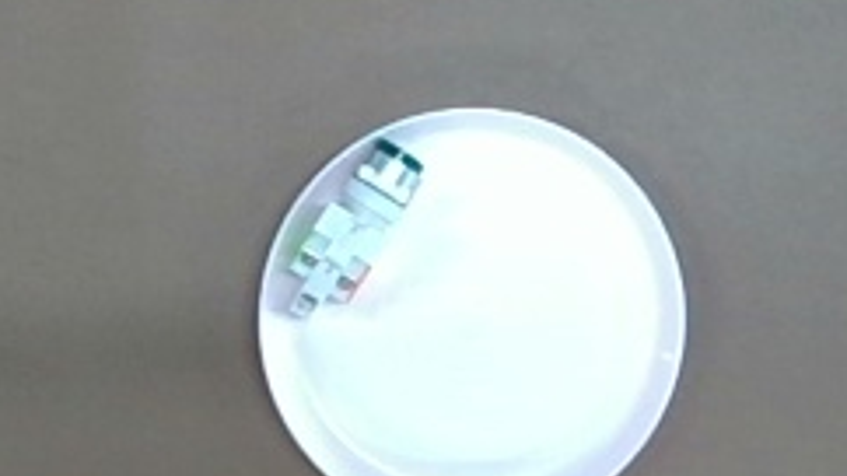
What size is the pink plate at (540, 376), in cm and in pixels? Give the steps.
Real size ≈ 18.5 cm
Opposite edges: (322, 170), (622, 470)
Apparent size = sqrt((622 - 322)^2 + (470 - 170)^2) = 424 px
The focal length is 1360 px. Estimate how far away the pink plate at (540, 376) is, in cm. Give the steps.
Depth = focal length * real size / apparent size = 1360 * 18.5 / 424 = 59.3 cm
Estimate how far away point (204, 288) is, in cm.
60.6
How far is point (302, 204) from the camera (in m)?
0.584
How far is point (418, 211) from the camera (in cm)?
59.7
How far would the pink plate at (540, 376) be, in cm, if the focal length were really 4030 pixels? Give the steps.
Depth = focal length * real size / apparent size = 4030 * 18.5 / 424 = 175.8 cm
